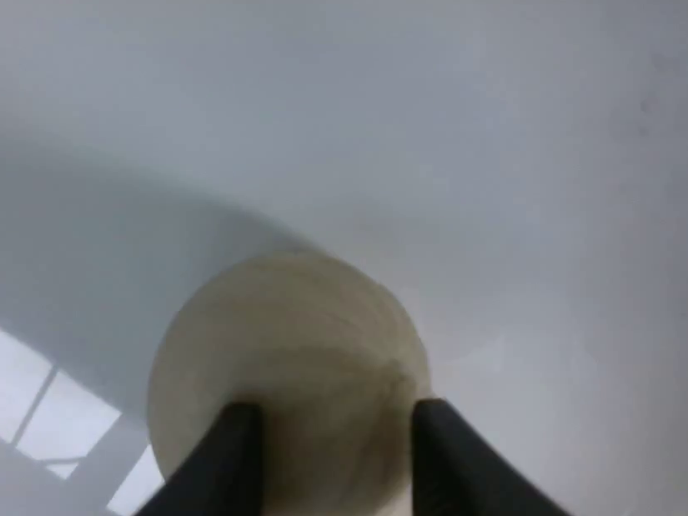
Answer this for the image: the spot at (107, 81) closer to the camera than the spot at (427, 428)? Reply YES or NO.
NO.

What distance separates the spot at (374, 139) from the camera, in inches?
5.8 inches.

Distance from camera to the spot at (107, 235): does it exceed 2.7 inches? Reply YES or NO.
YES.

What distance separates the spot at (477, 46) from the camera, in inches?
5.5 inches.

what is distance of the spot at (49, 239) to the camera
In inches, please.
6.1 inches.

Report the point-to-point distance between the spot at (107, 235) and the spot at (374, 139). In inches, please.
2.3 inches.

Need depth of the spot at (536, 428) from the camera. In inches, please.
6.1 inches.

